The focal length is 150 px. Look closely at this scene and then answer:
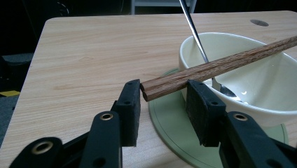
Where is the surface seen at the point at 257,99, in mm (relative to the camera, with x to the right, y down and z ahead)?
(128, 18, 178)

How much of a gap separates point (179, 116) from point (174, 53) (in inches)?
5.46

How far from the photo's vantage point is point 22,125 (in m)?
0.15

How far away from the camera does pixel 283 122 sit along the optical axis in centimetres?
11.2

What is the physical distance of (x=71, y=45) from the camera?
26.4cm

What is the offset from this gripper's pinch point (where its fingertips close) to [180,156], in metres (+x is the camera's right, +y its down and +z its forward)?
(0.020, 0.060, 0.028)

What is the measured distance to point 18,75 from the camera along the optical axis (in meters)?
1.02

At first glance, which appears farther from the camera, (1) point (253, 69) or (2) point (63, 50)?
(2) point (63, 50)

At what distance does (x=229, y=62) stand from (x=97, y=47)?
214 mm

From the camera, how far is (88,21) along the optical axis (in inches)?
13.38

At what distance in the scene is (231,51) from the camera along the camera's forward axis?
192mm

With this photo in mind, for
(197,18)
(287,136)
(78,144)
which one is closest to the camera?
(78,144)

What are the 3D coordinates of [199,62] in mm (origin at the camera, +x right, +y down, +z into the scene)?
(64, -28, 192)

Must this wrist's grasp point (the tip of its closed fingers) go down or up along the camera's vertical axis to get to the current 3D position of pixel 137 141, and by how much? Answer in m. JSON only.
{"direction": "down", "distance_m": 0.049}

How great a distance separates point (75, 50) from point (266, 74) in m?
0.27

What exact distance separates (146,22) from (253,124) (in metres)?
0.35

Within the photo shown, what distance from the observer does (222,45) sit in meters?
0.19

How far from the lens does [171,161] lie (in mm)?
139

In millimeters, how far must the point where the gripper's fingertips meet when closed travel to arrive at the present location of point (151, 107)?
66

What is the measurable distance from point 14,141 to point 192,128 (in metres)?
0.17

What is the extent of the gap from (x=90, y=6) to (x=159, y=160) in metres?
1.65

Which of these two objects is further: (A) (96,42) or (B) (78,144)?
(A) (96,42)

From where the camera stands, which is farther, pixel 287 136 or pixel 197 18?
pixel 197 18

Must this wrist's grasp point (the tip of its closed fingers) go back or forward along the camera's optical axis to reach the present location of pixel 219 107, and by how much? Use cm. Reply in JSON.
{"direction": "back", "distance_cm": 4.3}

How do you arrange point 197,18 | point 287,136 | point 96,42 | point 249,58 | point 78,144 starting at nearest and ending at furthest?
point 78,144
point 249,58
point 287,136
point 96,42
point 197,18

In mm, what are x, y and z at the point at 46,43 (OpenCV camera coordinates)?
(-176, -71, 261)

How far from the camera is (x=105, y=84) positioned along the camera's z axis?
0.20 metres
